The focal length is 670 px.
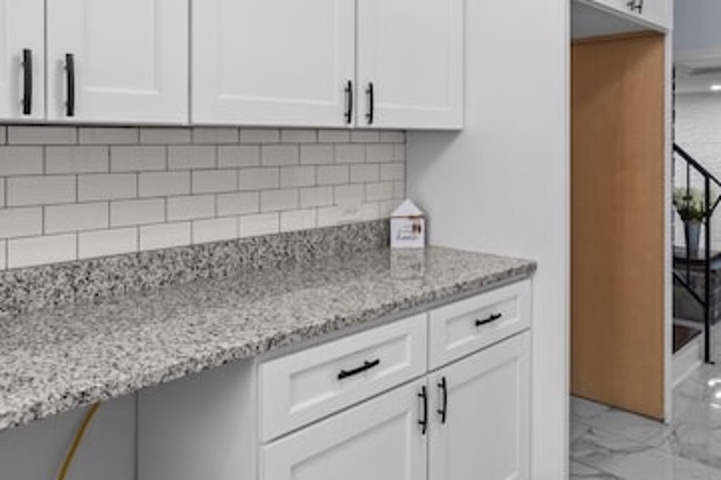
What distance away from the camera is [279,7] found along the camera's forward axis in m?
1.83

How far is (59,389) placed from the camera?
1.25 m

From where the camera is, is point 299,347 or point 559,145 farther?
point 559,145

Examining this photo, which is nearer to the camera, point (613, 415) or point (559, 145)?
point (559, 145)

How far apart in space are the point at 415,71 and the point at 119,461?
57.4 inches

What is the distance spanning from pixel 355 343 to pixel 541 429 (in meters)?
1.00

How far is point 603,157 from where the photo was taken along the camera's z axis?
312 cm

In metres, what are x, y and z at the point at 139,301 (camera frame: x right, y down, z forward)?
(-0.56, 0.15, 1.85)

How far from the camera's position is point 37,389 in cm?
125

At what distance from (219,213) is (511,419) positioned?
3.84ft

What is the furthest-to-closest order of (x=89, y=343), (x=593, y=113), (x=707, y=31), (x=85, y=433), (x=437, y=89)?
(x=707, y=31)
(x=593, y=113)
(x=437, y=89)
(x=85, y=433)
(x=89, y=343)

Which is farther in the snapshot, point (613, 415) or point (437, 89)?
point (613, 415)

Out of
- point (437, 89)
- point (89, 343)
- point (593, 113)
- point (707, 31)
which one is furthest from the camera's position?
point (707, 31)

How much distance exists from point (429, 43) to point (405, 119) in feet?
0.97

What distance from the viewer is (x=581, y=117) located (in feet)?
10.4

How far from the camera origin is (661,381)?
3063mm

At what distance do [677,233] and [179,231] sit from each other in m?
7.05

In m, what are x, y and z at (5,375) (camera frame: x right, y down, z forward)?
(-0.62, 0.23, 1.32)

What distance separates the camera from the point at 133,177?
6.44 ft

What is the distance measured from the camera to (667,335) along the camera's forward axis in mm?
3036

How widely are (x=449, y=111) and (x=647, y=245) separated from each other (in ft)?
4.26

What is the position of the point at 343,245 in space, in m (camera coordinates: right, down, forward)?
(-0.05, 0.01, 2.49)

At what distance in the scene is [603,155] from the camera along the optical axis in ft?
10.2
